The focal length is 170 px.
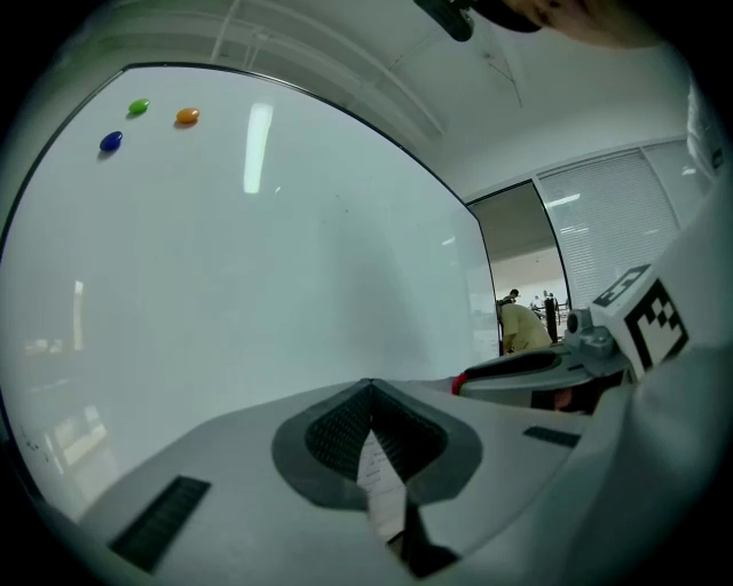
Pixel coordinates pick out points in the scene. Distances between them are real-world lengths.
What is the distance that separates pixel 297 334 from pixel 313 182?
0.173 meters

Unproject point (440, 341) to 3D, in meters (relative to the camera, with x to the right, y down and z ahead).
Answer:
(0.133, 0.090, 0.298)

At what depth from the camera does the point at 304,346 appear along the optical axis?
149 millimetres

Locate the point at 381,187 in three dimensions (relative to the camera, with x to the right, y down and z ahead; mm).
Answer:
(23, -179, 265)

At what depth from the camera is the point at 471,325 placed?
0.411 m

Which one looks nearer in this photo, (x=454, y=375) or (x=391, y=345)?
(x=391, y=345)

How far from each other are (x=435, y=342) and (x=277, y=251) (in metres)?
0.278

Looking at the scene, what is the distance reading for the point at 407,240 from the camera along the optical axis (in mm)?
280

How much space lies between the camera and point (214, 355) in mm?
101

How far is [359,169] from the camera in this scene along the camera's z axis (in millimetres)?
236

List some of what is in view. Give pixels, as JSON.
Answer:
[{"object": "person", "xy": [521, 325]}]

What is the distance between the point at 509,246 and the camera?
1777 millimetres

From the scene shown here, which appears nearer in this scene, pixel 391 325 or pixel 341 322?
pixel 341 322

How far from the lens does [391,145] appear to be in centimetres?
31.9

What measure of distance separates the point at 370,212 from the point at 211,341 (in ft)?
0.778

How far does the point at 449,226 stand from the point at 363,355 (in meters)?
0.410

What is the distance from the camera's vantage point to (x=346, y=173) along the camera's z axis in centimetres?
21.8

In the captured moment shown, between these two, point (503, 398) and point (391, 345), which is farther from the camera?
point (391, 345)
